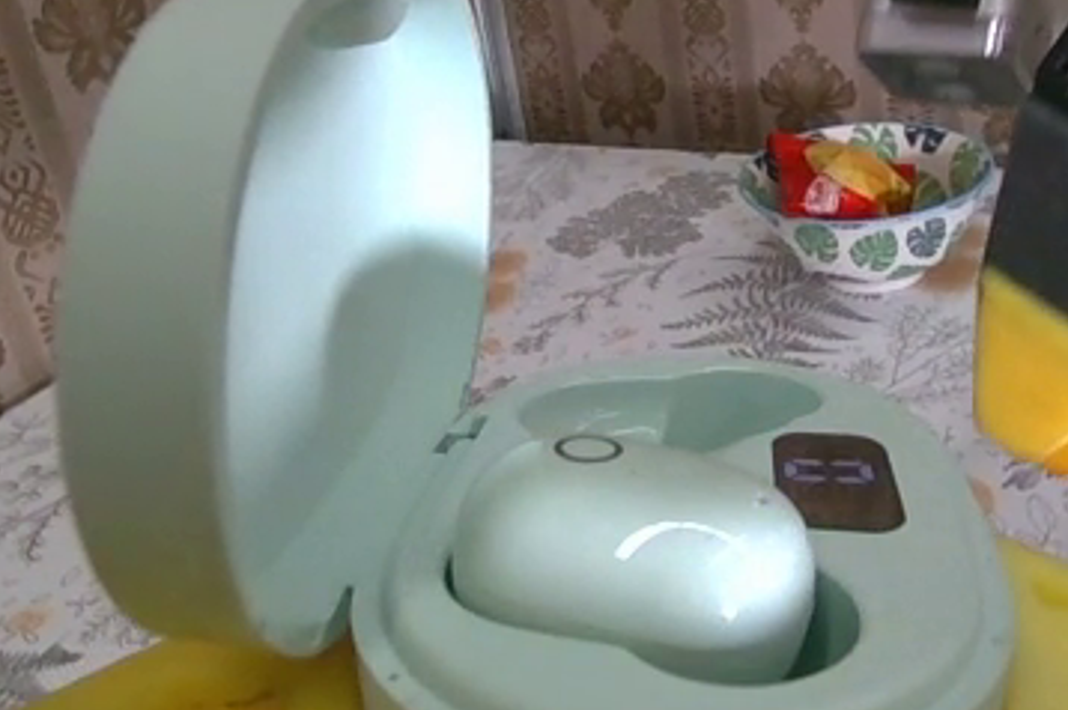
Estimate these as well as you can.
[request] To nest the earbud at (x=645, y=547) onto the lid at (x=281, y=216), which horizontal direction must the earbud at (x=645, y=547) move as the camera sees it: left or right? Format: JSON
[reply] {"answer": "left"}
[request] If you stuck a marker halfway between the lid at (x=281, y=216) and the earbud at (x=645, y=547), which side of the marker would the lid at (x=281, y=216) be on, right or left? Format: JSON
[reply] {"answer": "left"}
